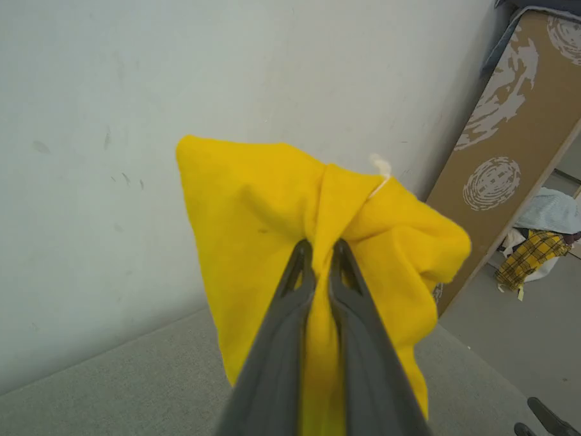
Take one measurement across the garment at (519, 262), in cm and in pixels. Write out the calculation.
Actual size ≈ 26.3 cm
Edges: (496, 280), (558, 234)
Apparent size = √((558 - 496)² + (280 - 234)²) = 77 px
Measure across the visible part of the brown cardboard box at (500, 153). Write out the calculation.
Actual size ≈ 22.1 cm
Edges: (464, 130), (543, 181)
Apparent size = √((543 - 464)² + (181 - 130)²) = 94 px
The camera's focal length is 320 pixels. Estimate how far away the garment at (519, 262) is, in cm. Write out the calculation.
Distance from the camera = focal length × actual size / apparent size = 320 × 26.3 / 77 = 109.3 cm
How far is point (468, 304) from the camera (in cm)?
106.4
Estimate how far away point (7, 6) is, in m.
0.252
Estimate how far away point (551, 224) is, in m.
1.079
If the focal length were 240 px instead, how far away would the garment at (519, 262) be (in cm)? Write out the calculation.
Distance from the camera = focal length × actual size / apparent size = 240 × 26.3 / 77 = 82.0 cm
